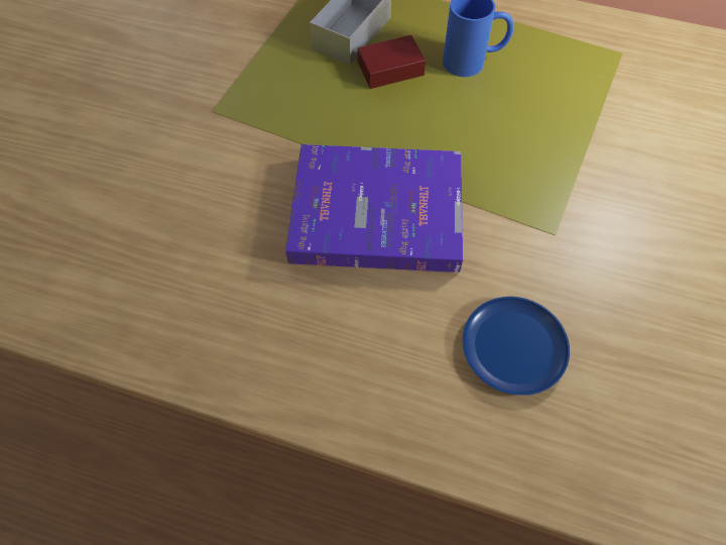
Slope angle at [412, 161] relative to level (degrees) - 0°
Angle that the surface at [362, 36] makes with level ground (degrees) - 90°
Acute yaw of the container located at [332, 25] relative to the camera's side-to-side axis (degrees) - 59°
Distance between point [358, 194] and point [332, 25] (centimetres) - 38 centimetres
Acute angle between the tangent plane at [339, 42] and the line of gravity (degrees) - 0°
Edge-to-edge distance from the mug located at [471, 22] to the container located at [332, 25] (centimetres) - 12 centimetres
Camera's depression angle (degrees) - 61°
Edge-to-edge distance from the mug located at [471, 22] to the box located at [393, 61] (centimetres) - 4 centimetres
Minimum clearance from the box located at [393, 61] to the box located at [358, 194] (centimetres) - 15 centimetres
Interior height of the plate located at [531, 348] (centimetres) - 1 centimetre
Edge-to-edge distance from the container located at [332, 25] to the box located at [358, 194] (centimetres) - 20 centimetres
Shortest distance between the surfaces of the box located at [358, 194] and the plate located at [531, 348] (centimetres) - 6 centimetres
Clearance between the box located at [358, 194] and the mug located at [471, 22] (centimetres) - 18 centimetres
